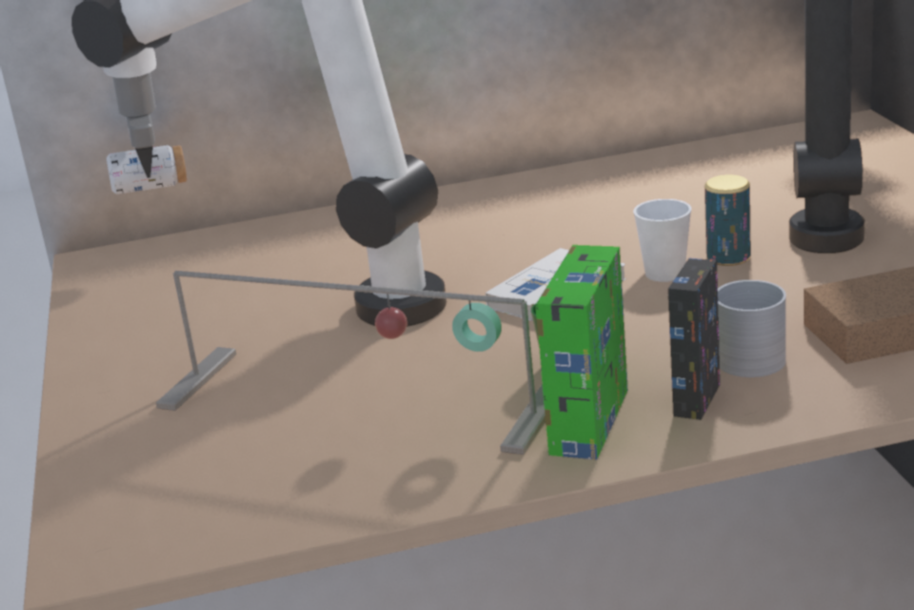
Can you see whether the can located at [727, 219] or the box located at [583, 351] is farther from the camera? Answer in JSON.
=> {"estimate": "can"}
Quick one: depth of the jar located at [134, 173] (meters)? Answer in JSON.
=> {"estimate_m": 2.21}
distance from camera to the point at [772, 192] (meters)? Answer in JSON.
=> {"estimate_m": 2.34}
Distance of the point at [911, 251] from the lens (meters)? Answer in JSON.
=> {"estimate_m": 2.08}
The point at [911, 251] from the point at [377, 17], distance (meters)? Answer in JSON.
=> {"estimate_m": 0.94}
